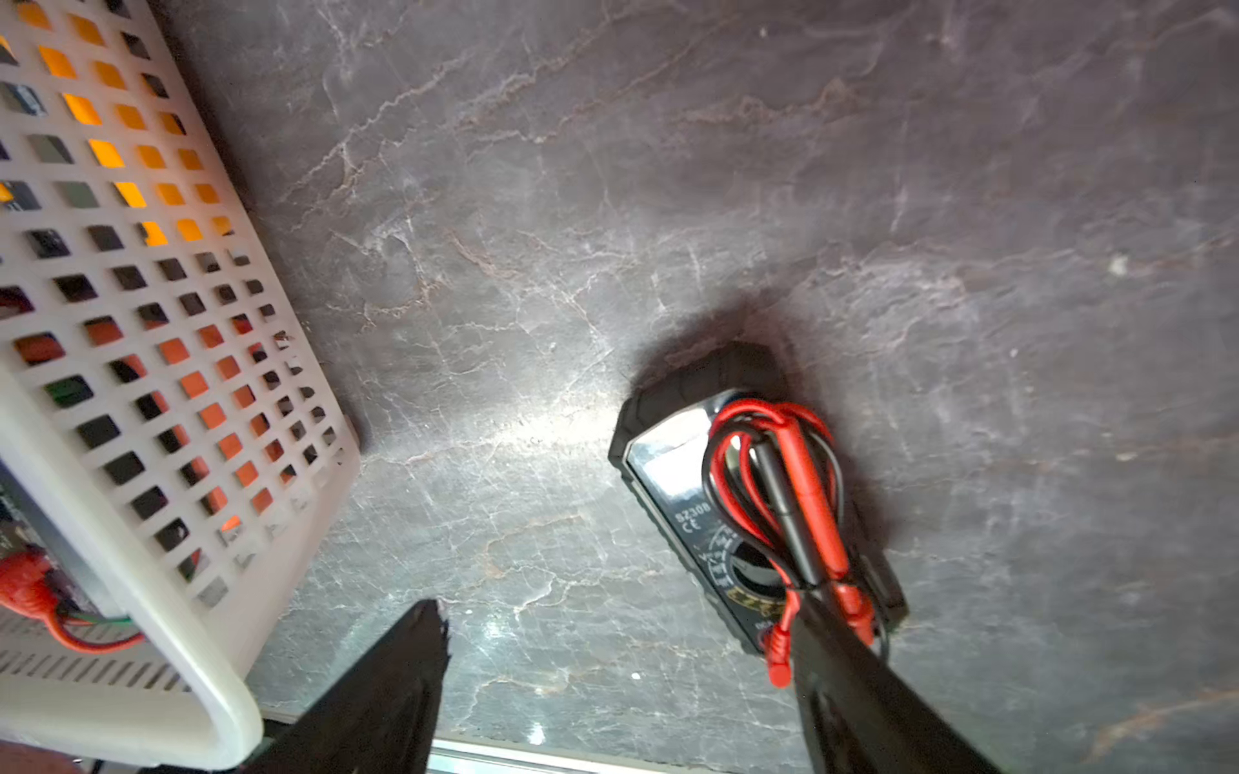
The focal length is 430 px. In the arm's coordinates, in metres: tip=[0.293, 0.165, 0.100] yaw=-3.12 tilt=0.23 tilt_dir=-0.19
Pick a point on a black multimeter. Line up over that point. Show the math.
Black multimeter: pixel (677, 479)
Going straight down, the gripper lands at: (654, 464)
Error right in the picture ~ 0.008 m
Error up in the picture ~ -0.003 m
Picture right, in the arm's axes = (cos(yaw), sin(yaw)) = (cos(-3.12), sin(-3.12)) = (-1.000, -0.022)
Picture up, in the arm's axes = (-sin(yaw), cos(yaw)) = (0.022, -1.000)
Move = error right * picture right + error up * picture up = 0.008 * (-1.000, -0.022) + (-0.003) * (0.022, -1.000) = (-0.008, 0.003) m
New position = tip + move = (0.293, 0.165) + (-0.008, 0.003) = (0.285, 0.168) m
Length of the move = sqrt((-0.008)**2 + 0.003**2) = 0.009 m
Lined up already (within 0.02 m)? 0.009 < 0.02, so yes
